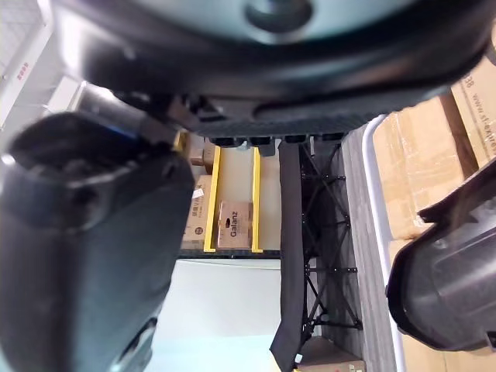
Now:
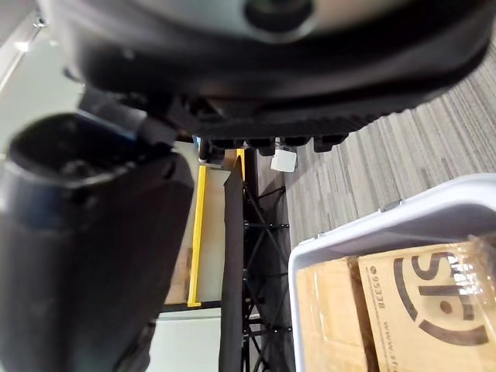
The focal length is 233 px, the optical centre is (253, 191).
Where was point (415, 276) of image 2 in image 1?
out of view
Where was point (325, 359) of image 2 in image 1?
[424, 143]
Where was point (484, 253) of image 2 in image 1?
out of view
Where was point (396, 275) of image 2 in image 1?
out of view
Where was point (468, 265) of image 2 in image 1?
out of view
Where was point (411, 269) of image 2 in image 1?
out of view
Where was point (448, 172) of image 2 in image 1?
out of view
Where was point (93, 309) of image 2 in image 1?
on the gripper
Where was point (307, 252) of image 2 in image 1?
hidden
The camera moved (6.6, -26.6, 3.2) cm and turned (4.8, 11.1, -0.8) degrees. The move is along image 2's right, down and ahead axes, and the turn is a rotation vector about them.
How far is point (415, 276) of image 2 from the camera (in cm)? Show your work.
Match in image 1: out of view, so can't triangulate
Depth ≈ 20.9 cm
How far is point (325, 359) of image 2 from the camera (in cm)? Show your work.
Match in image 1: (424, 143)
Lens distortion: small
With the camera's turn undone = (424, 143) rotated by (-4.8, -11.1, 0.8) degrees = (361, 169)
Disparity in y = 169 - 359 = -190 px
Pixels from centre = 169 - 191 = -22 px
Depth = (focal length × move down - pixels from centre × move ahead) / disparity = (233 × (-26.6) - (-22) × 3.2) / (-190) = (-6197.8 - (-70.4)) / (-190) = -6127.4 / (-190) = 32.2 cm
